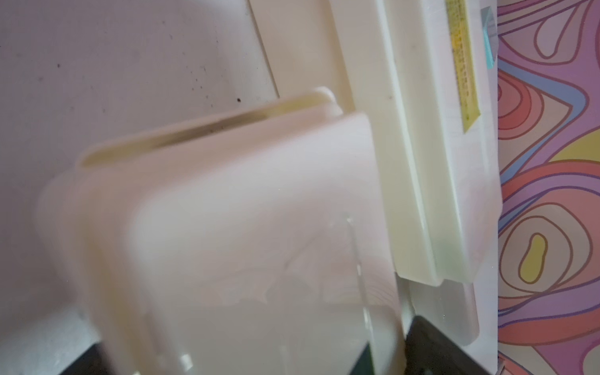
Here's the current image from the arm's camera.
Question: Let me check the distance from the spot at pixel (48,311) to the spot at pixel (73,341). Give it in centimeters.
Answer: 1.5 centimeters

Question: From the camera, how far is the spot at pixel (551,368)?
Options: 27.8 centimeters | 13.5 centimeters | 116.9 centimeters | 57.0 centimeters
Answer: 57.0 centimeters

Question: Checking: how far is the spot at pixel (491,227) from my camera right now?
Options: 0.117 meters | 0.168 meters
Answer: 0.168 meters

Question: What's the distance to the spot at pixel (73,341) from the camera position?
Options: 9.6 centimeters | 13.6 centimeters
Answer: 9.6 centimeters

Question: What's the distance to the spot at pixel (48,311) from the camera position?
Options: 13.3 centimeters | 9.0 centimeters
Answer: 9.0 centimeters

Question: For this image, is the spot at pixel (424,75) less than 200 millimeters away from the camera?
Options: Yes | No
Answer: Yes

